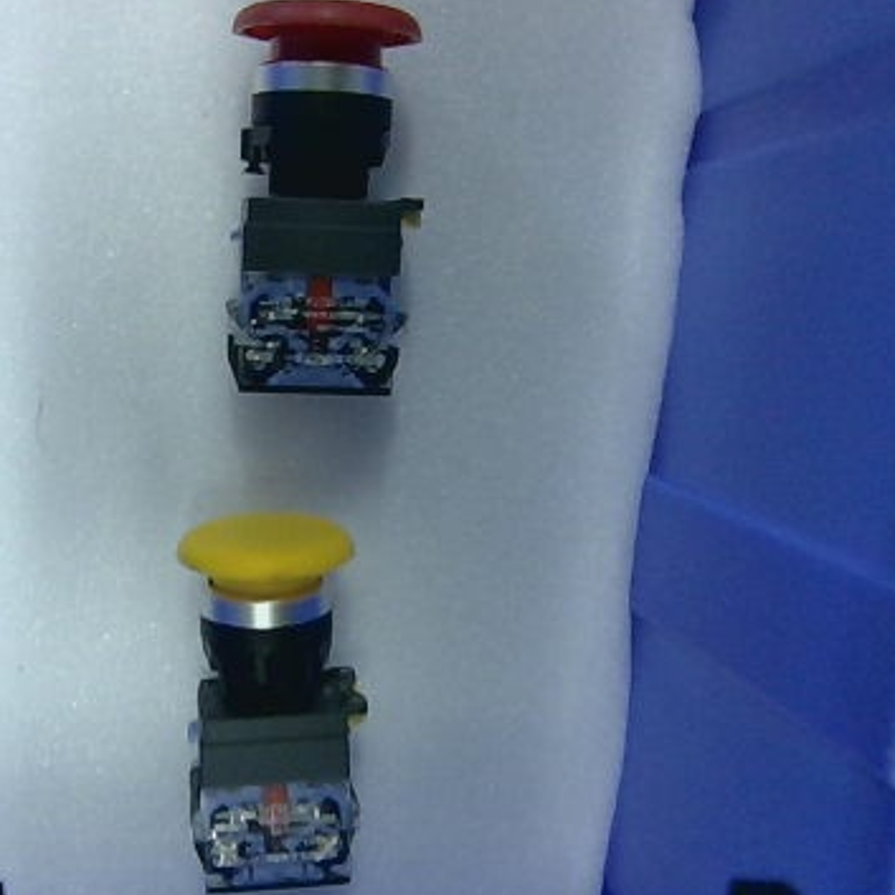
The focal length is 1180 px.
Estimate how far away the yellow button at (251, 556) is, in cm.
25.2
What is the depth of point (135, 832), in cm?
28.3
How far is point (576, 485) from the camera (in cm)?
27.7
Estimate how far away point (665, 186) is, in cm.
26.7
